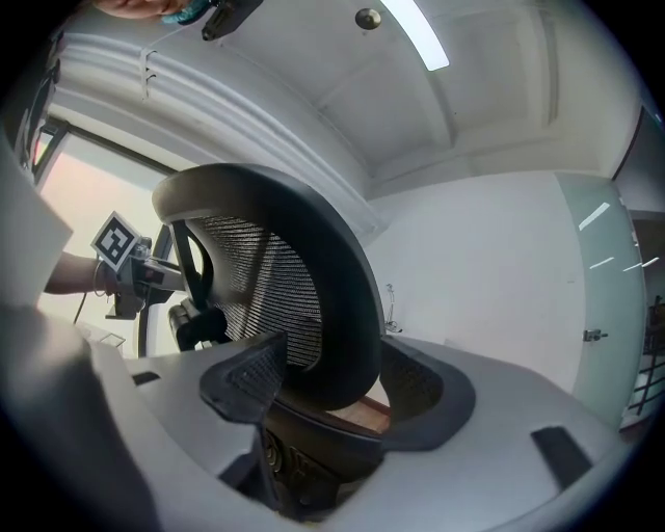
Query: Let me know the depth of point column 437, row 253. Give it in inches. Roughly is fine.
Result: Depth: 53in.
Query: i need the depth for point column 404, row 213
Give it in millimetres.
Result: Somewhere near 1717mm.
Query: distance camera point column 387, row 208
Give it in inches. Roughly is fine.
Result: Roughly 76in.
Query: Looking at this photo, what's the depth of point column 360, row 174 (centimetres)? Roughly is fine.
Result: 220cm.
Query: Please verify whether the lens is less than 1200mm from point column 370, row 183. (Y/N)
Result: N.
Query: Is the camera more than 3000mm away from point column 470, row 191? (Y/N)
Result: N.
